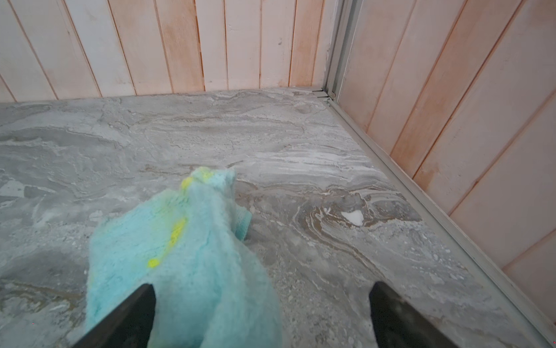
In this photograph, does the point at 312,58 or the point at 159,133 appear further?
the point at 312,58

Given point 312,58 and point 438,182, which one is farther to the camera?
point 312,58

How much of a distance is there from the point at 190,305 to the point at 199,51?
17.03 inches

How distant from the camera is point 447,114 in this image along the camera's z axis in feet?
0.920

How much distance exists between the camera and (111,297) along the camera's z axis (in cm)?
12.1

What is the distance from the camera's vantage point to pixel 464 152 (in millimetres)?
267

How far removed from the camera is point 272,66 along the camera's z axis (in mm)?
456

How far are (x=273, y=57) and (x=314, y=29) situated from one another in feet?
0.299

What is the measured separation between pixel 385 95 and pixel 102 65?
50.5 centimetres

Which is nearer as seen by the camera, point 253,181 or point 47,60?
point 253,181

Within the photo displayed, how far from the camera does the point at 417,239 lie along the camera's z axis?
0.718 feet

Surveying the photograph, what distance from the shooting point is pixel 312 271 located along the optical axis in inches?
7.37

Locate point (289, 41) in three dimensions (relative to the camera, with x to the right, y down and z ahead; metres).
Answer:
(0.020, -0.243, 0.436)

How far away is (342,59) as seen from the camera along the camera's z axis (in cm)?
45.3

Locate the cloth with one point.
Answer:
[192,248]

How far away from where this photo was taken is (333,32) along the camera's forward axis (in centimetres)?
44.2

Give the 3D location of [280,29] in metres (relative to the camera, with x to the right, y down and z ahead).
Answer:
(0.004, -0.258, 0.420)
